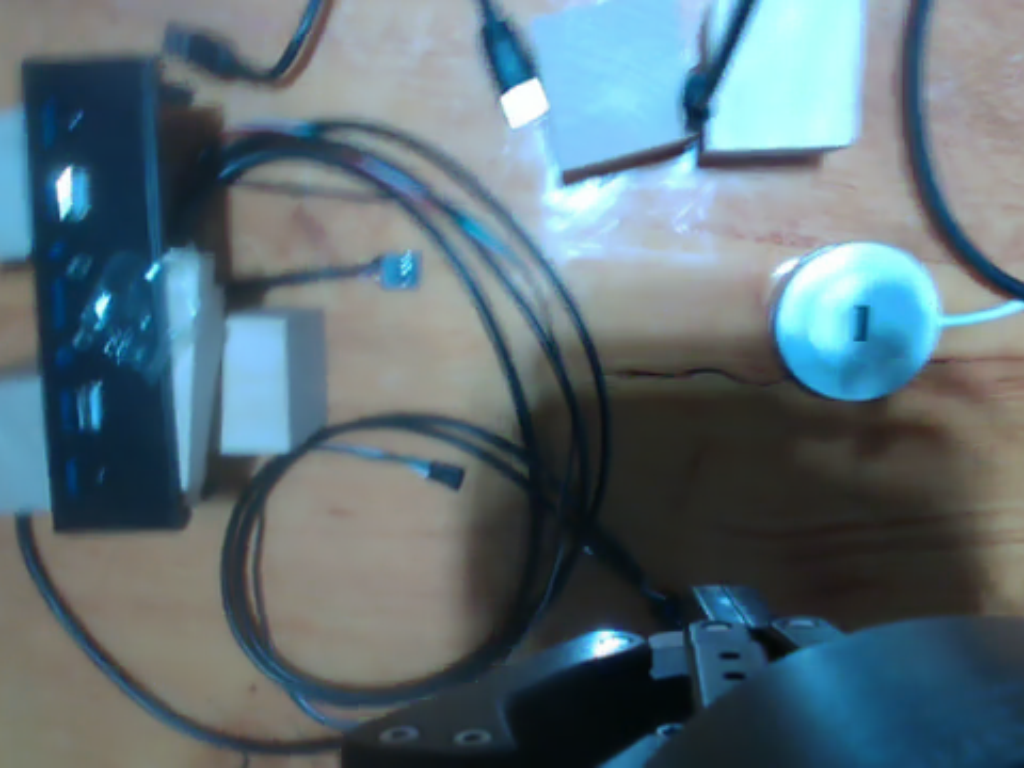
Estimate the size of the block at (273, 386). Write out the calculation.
Real size ≈ 5.1 cm
Edge pixels: (273, 310), (273, 453)
Size in the image = 453 - 310 = 143 px
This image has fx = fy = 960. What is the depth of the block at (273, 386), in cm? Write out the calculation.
Depth = focal length * real size / size in the image = 960 * 5.1 / 143 = 34.2 cm
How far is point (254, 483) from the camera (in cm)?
39.7
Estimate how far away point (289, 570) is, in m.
0.406
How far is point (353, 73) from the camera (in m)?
0.372
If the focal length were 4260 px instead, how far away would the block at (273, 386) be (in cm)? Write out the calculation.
Depth = focal length * real size / size in the image = 4260 * 5.1 / 143 = 151.9 cm
